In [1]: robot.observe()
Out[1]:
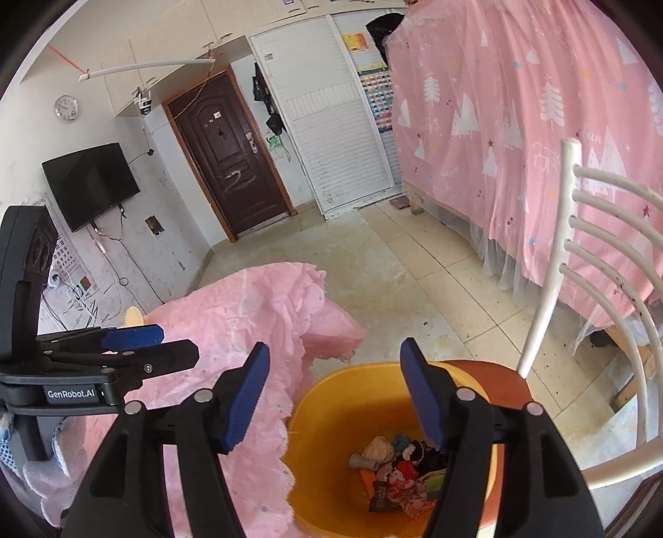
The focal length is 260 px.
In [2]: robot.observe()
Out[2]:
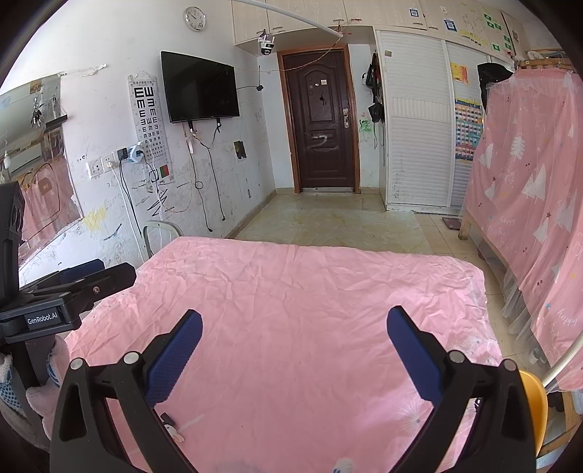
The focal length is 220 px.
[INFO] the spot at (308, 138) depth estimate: 2675 mm
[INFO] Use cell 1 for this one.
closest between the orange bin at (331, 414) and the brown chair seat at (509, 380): the orange bin
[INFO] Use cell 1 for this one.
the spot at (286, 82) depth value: 1673 mm
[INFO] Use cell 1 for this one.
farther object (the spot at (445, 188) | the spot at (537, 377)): the spot at (445, 188)
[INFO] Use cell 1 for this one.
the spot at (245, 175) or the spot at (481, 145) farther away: the spot at (245, 175)
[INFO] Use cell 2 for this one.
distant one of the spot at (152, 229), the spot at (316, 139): the spot at (316, 139)
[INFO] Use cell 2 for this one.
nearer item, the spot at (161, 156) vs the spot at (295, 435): the spot at (295, 435)
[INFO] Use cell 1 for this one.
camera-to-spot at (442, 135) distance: 1143 mm
